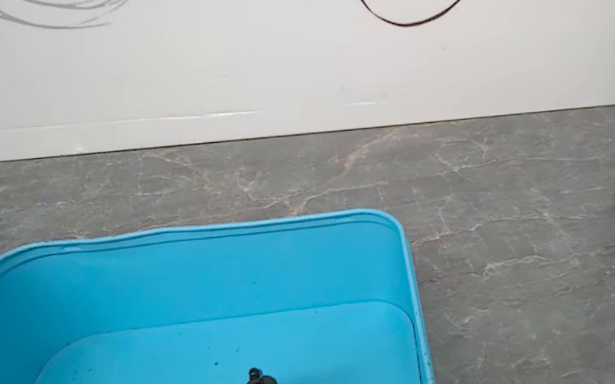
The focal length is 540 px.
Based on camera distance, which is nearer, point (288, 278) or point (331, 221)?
point (331, 221)

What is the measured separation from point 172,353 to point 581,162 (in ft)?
0.971

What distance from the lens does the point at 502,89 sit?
474 millimetres

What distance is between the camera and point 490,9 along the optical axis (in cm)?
44.7

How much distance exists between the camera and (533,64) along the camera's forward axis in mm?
462

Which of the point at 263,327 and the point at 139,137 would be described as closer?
the point at 263,327

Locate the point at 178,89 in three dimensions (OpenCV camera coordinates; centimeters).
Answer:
(-10.2, -7.7, 50.2)

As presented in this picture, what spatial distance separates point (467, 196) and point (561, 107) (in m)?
0.189

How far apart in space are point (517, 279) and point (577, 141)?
16.7 centimetres

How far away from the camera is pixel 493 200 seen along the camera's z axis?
34.6 cm

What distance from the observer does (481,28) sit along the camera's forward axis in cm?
45.4

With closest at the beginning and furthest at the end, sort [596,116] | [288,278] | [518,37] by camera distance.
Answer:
[288,278] < [596,116] < [518,37]

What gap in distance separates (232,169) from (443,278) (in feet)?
0.647

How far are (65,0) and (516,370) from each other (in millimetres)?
426

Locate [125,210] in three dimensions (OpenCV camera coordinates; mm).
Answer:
(-119, 15, 402)

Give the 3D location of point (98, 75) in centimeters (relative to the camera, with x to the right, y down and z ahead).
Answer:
(-16.4, -8.5, 50.3)

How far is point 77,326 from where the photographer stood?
0.294 meters

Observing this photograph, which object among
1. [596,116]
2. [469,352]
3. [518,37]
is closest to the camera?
[469,352]

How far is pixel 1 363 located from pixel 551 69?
0.439 m

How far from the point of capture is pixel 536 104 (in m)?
0.476

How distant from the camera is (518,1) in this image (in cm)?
44.2

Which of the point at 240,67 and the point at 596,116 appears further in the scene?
the point at 240,67

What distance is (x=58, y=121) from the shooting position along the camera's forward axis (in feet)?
1.720
